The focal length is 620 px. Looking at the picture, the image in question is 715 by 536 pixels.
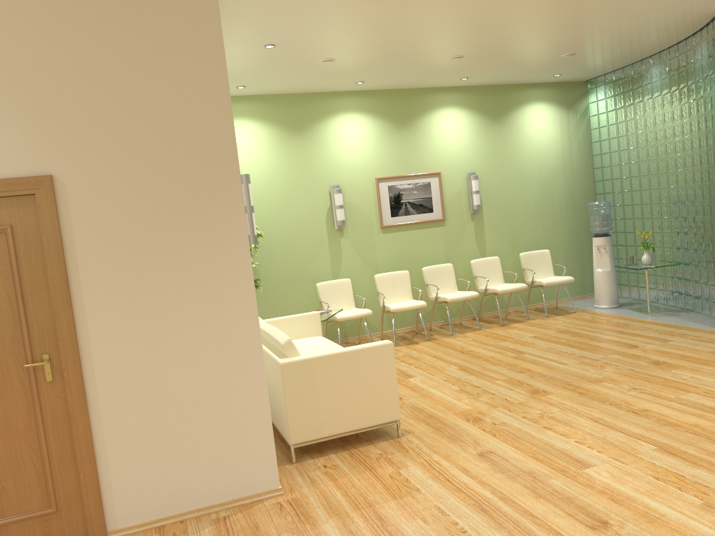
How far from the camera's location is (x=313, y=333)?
647 cm

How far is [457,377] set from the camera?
6123 mm

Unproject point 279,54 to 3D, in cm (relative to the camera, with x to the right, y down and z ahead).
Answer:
(-76, -209, 606)

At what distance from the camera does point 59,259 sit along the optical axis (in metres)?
3.44

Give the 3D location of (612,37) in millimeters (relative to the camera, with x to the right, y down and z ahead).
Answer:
(2836, -2572, 6900)

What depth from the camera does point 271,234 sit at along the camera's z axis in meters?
8.00

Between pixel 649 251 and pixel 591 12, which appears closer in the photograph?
pixel 591 12

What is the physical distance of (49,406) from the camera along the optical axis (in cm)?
349

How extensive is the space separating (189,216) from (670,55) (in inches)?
269

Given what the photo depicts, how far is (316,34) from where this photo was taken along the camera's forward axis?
5.55m

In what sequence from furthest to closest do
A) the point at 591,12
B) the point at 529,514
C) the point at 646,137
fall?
the point at 646,137 → the point at 591,12 → the point at 529,514

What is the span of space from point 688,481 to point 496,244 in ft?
19.1

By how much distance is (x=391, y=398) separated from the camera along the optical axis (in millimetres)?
4648

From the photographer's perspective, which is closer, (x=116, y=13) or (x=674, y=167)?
(x=116, y=13)

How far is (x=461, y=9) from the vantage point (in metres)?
5.30

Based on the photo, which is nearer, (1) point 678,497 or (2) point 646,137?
(1) point 678,497

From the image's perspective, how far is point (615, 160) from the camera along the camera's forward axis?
9.17 m

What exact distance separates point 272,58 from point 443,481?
4379 millimetres

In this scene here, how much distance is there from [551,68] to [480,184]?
1816 millimetres

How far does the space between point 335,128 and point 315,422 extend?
480 centimetres

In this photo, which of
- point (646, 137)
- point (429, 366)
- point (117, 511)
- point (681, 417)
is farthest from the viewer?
point (646, 137)

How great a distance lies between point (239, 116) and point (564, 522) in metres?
6.15

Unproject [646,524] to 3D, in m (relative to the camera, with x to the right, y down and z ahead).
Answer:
(1.46, 1.30, 3.14)
